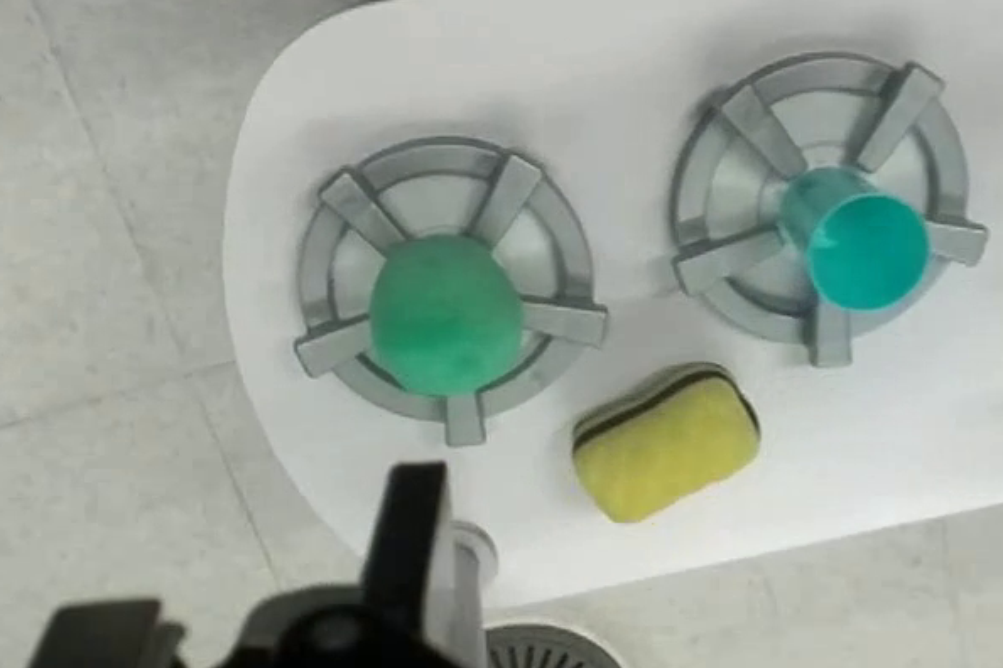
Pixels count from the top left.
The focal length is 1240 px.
From the camera's angle, does the cup head right if it's pushed at the sponge? no
Switching this landscape shot to portrait by rotating it 90 degrees to the left, is the sponge above or below the cup? below
